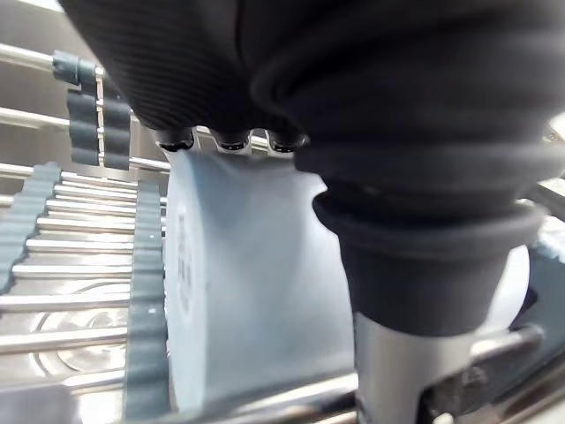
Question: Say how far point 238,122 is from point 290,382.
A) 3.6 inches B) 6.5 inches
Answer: A

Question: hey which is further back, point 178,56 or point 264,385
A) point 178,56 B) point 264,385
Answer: B

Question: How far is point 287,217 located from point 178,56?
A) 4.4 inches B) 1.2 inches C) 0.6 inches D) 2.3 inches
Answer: D

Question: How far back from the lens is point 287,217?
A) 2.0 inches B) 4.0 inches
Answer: B

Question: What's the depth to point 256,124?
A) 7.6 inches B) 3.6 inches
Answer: B

